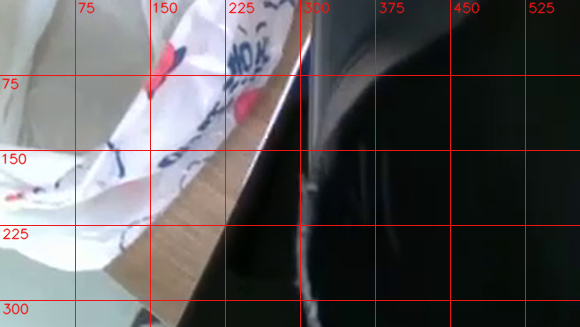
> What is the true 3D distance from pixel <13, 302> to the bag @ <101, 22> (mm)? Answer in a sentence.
In the real scene, pixel <13, 302> and the bag @ <101, 22> are separated by 1098 millimetres, point to point.
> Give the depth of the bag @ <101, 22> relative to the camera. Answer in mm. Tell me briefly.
The depth at the bag @ <101, 22> is 418 millimetres.
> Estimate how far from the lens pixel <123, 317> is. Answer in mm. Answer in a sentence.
Seen from the camera, pixel <123, 317> lies at a depth of 1246 millimetres.
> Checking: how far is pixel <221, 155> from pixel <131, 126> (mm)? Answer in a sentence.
The direct distance between pixel <221, 155> and pixel <131, 126> works out to 80 millimetres.
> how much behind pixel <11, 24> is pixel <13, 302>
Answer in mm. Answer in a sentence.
The front-to-back separation from pixel <11, 24> back to pixel <13, 302> is 903 millimetres.
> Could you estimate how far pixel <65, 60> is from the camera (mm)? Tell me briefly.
The camera's distance to pixel <65, 60> comes out to 426 millimetres.
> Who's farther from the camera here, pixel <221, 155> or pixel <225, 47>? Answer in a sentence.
Of the pair pixel <221, 155> and pixel <225, 47>, the one farther out is pixel <221, 155>.
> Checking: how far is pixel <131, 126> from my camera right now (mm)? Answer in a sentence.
Seen from the camera, pixel <131, 126> lies at a depth of 299 millimetres.
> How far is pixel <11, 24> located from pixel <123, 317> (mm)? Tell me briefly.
distance from pixel <11, 24> to pixel <123, 317> is roughly 911 millimetres
